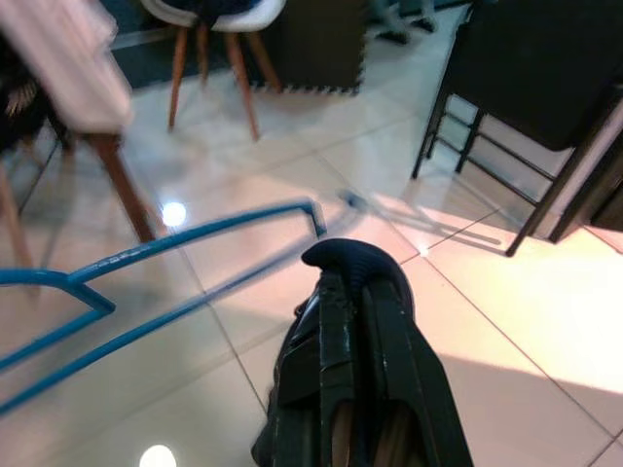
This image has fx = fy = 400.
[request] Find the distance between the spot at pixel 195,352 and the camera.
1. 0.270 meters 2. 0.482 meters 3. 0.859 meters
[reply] 3. 0.859 meters
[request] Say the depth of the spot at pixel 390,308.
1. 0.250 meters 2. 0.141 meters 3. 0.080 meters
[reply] 3. 0.080 meters
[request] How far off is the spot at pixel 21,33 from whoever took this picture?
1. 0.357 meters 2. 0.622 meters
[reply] 2. 0.622 meters
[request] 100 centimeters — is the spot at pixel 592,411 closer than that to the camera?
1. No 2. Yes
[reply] 2. Yes
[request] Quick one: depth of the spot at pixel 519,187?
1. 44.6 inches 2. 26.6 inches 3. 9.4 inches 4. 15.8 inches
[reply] 1. 44.6 inches
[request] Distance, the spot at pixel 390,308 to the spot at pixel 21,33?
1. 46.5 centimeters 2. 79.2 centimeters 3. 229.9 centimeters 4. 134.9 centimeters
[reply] 2. 79.2 centimeters
